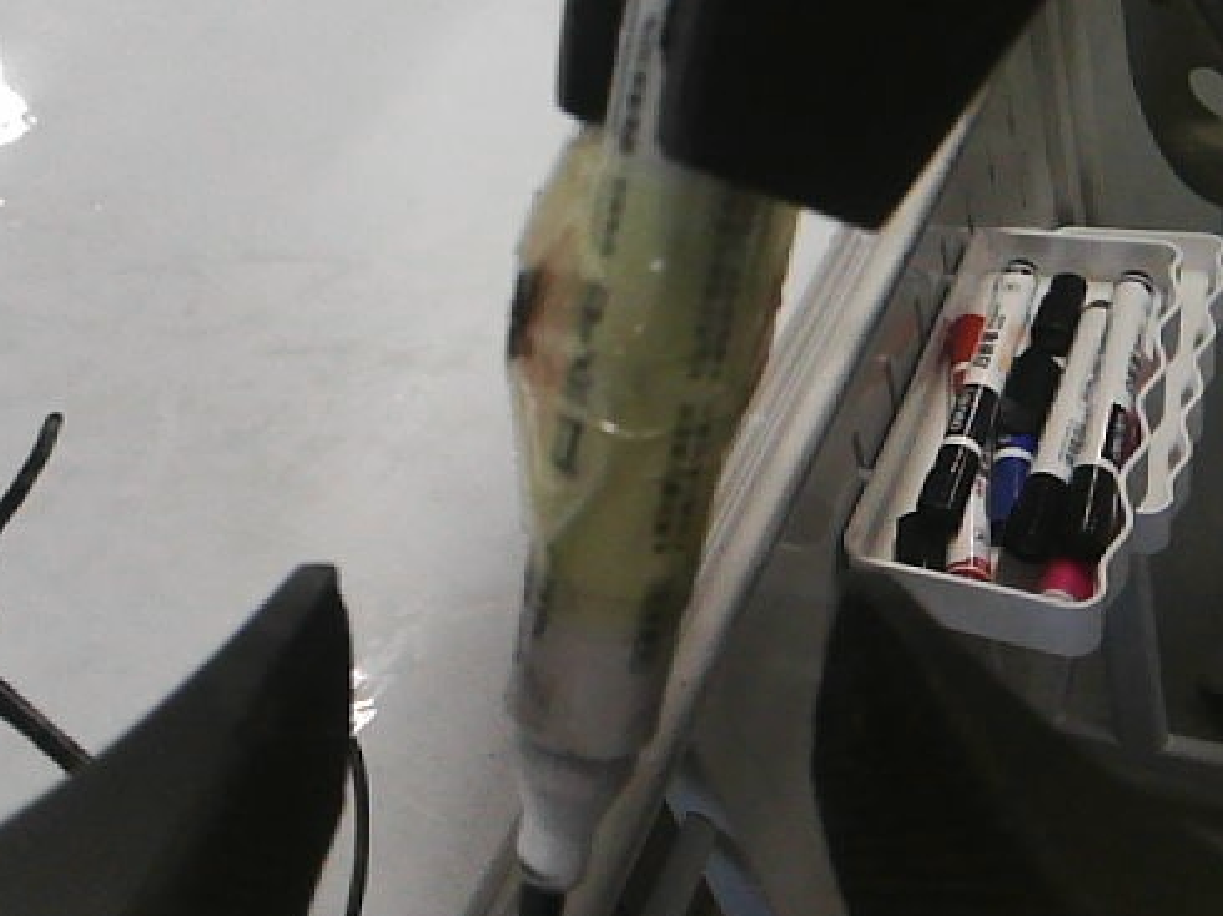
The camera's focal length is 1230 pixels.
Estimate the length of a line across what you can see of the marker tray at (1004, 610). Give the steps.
Physical size ≈ 12.5 cm
Edges: (920, 362), (1186, 477)
Size in the image = √((1186 − 920)² + (477 − 362)²) = 290 px
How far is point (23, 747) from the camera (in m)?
0.186
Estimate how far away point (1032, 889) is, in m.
0.067
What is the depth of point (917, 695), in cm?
8.9
